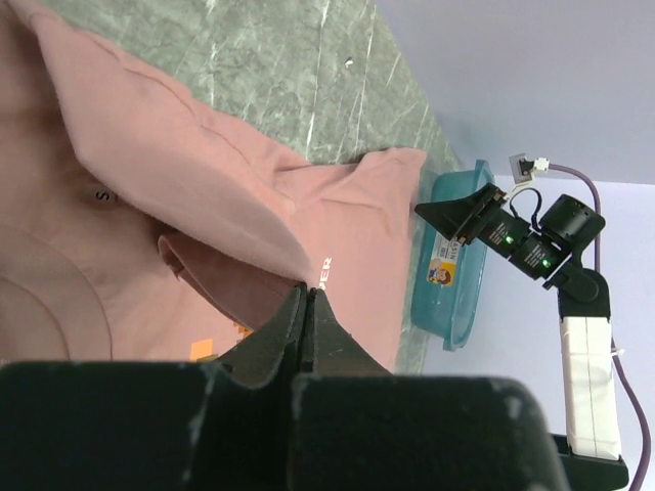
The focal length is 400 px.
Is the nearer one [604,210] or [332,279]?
[332,279]

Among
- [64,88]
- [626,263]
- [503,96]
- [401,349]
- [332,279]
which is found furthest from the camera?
[626,263]

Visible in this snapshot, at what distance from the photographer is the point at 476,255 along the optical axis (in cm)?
86.7

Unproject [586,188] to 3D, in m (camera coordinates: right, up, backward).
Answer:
(0.557, 0.127, -0.847)

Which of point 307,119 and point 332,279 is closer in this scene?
point 307,119

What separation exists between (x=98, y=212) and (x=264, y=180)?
128mm

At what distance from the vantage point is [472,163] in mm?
903

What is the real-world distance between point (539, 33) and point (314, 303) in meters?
0.485

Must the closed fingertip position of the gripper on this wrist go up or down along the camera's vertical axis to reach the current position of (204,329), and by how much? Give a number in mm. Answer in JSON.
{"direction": "down", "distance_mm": 43}

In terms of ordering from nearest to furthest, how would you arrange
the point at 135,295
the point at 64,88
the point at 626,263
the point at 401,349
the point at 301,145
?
the point at 64,88, the point at 135,295, the point at 301,145, the point at 401,349, the point at 626,263

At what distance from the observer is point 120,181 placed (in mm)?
174

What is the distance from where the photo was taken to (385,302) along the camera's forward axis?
62.2cm

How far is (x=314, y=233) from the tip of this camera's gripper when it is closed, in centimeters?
26.3

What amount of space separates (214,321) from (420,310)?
515 mm

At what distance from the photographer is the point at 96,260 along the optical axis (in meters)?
0.217

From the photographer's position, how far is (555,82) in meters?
0.533

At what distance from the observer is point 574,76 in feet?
1.680

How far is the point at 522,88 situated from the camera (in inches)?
22.30

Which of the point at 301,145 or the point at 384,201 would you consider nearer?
the point at 301,145

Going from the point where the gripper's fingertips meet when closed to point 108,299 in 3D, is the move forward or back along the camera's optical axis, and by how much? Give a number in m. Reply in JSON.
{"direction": "forward", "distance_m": 0.077}

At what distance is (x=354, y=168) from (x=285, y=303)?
339mm

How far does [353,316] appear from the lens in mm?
530

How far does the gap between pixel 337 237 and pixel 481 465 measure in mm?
428

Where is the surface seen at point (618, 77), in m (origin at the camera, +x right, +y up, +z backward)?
(0.366, 0.214, -0.495)

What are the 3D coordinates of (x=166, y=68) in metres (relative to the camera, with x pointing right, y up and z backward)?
(-0.096, 0.108, -0.239)

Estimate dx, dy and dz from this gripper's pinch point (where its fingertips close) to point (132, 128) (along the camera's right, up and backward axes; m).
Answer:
(-0.087, 0.076, -0.043)

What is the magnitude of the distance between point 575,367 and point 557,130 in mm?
388
